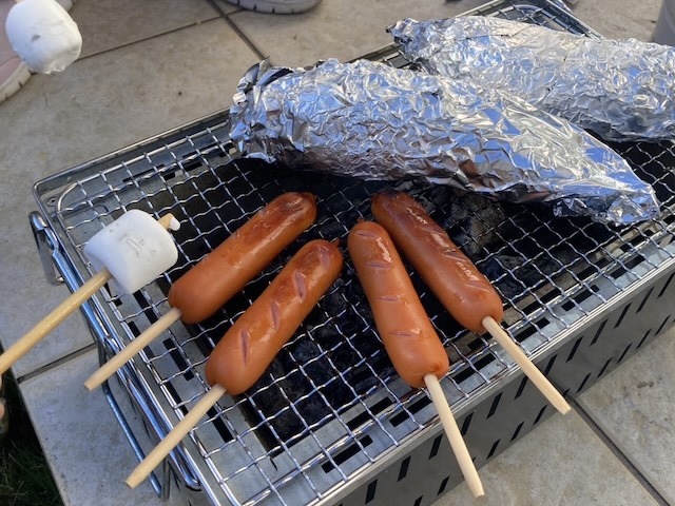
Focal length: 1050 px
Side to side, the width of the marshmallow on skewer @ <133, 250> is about 33 mm.
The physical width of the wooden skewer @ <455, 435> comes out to 6 mm.
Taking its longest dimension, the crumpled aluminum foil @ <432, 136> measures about 225 mm.
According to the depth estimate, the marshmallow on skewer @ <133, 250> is 465 mm from the camera.
